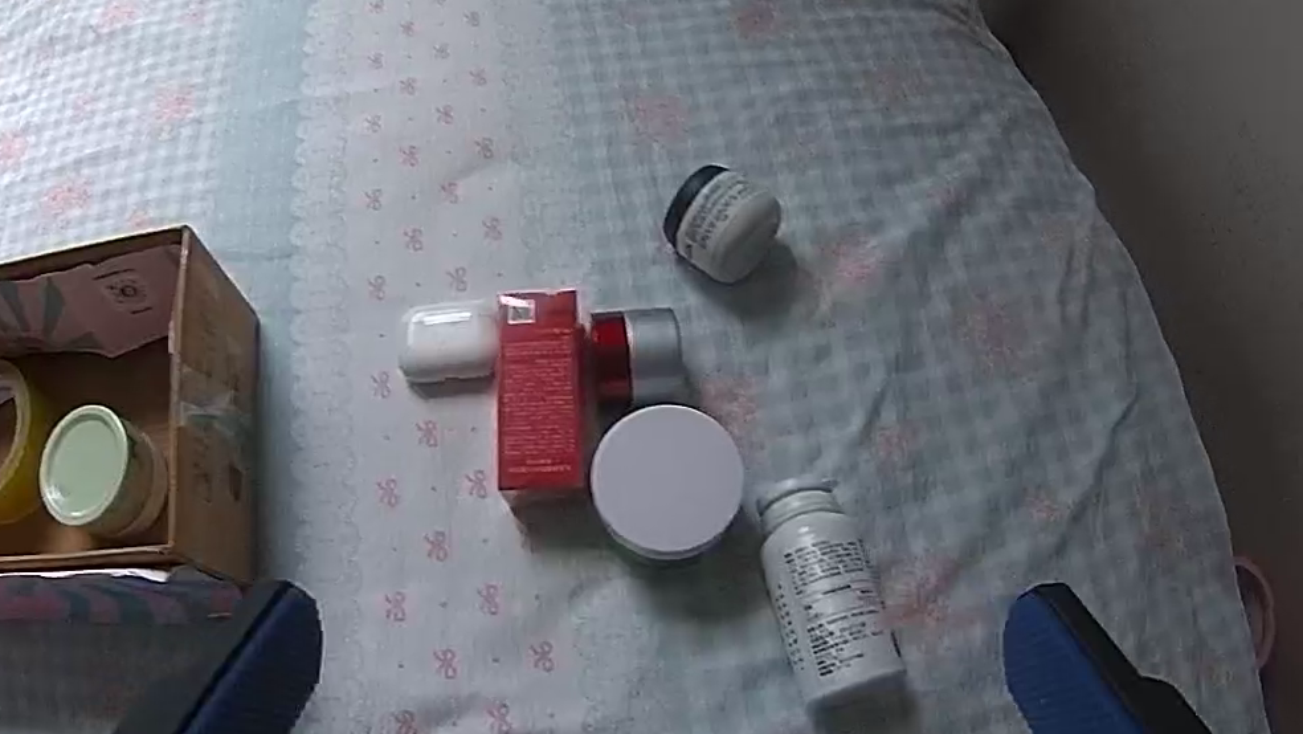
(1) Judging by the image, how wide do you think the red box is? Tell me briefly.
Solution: About 1.7 in.
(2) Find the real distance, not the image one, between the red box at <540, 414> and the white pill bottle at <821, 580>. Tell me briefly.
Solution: Roughly 6.1 in in a straight line.
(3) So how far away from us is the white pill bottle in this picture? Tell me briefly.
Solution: Looks like 13.8 in.
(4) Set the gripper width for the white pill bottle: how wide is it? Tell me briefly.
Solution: Probably around 1.9 in.
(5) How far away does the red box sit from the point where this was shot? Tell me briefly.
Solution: Somewhere near 15.4 in.
